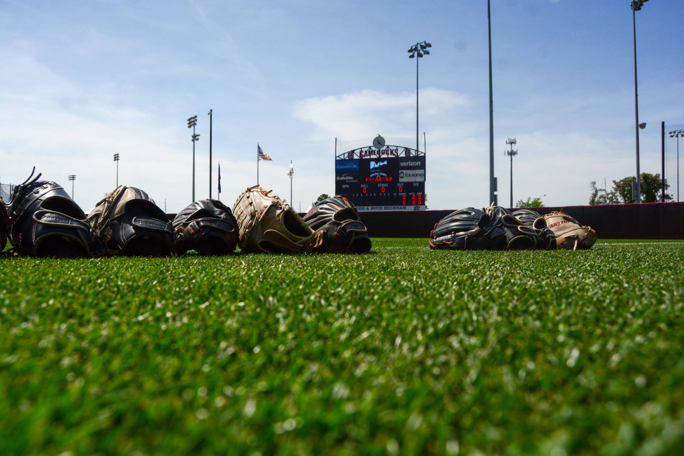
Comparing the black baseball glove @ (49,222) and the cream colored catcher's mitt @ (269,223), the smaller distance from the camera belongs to the black baseball glove.
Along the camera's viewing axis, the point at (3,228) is 1.32 m out.
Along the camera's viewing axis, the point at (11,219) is 1.33 m out.
